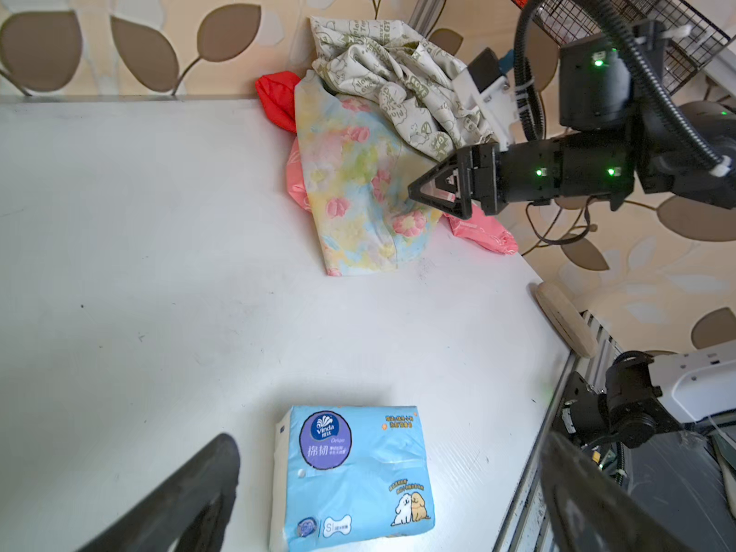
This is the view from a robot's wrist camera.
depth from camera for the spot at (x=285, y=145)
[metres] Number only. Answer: 0.545
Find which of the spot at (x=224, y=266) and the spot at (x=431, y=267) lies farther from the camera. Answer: spot at (x=431, y=267)
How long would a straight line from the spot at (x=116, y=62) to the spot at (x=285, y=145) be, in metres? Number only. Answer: 0.228
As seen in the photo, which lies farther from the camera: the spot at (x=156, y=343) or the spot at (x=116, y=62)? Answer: spot at (x=116, y=62)
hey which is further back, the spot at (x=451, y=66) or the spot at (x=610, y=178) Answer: spot at (x=451, y=66)
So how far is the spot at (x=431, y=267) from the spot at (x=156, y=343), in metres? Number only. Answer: 0.393
